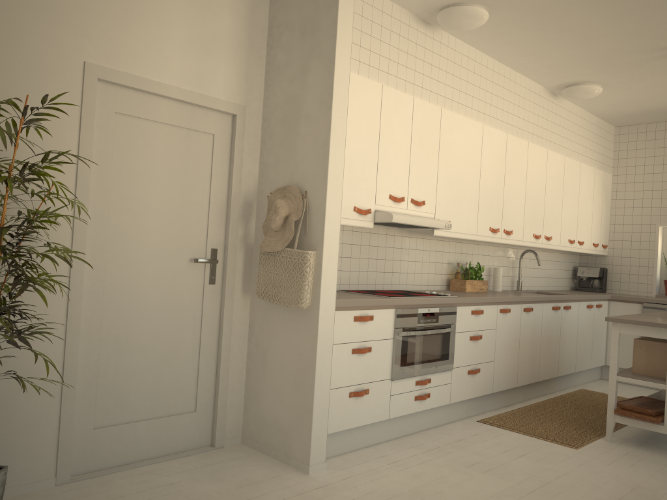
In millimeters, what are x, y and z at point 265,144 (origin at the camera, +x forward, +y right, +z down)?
(3503, -413, -612)

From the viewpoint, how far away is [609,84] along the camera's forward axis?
5.30 m

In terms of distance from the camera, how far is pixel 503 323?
182 inches

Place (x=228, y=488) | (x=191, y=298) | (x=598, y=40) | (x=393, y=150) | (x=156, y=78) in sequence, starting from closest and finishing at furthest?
(x=228, y=488)
(x=156, y=78)
(x=191, y=298)
(x=393, y=150)
(x=598, y=40)

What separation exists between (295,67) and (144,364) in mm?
1864

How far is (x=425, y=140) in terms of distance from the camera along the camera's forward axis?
4.18 metres

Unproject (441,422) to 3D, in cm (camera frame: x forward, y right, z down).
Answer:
(415, 77, 127)

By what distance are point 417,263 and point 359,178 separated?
50.9 inches

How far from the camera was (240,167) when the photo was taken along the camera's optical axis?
3429 millimetres

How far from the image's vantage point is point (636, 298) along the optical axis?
238 inches

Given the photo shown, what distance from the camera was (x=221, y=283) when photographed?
3.41 metres

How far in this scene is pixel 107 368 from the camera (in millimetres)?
2947

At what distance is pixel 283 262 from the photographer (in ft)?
10.6

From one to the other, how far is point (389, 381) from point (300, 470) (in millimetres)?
810

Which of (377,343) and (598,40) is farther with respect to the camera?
(598,40)

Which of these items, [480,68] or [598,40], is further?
[480,68]

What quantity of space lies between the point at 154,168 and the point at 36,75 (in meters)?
0.71

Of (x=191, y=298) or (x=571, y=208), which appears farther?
(x=571, y=208)

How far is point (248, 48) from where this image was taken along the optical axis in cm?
345

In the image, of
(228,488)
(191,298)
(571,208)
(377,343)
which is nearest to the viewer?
(228,488)

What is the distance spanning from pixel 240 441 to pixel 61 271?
1.50m

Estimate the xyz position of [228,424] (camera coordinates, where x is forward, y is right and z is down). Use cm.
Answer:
(345, -62, 106)

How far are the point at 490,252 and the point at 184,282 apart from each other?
329 cm
